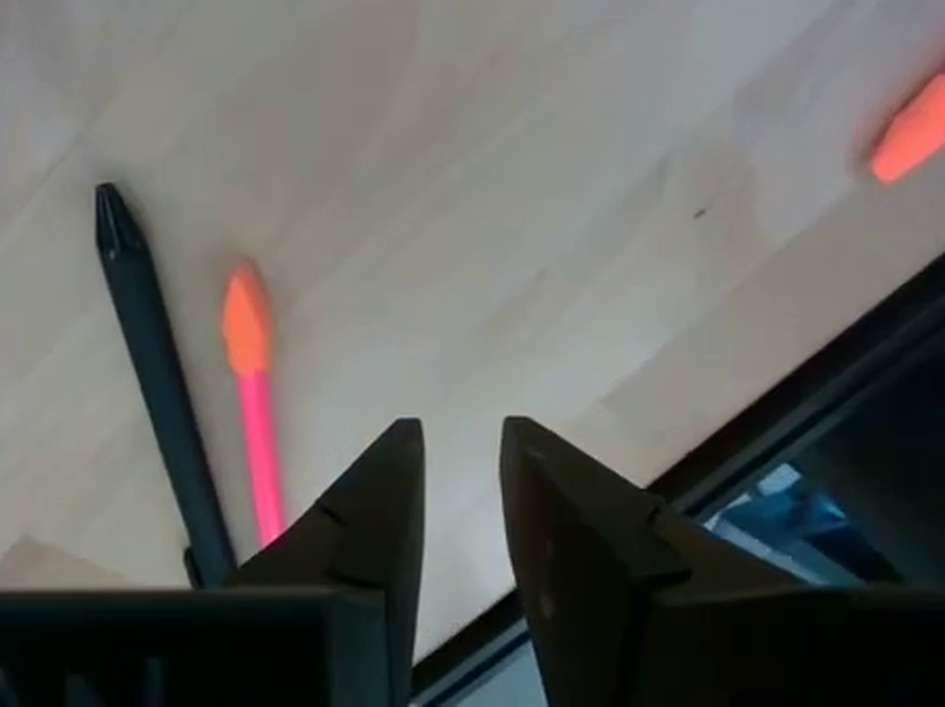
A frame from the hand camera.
nearest to the jaws — the black pen near (124, 252) or the pink pencil near (922, 126)?
=> The black pen.
Within 2 centimetres, is the end effector aimed at the thin pink stick near (255, 399)? Return a boolean.
=> False
